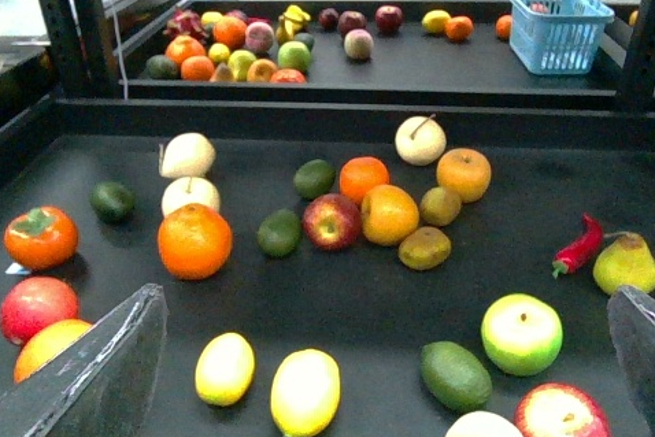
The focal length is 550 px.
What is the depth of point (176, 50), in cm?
138.9
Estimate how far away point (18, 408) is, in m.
0.069
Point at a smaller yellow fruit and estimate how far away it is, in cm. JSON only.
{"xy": [225, 369], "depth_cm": 55.0}
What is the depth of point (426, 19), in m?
1.522
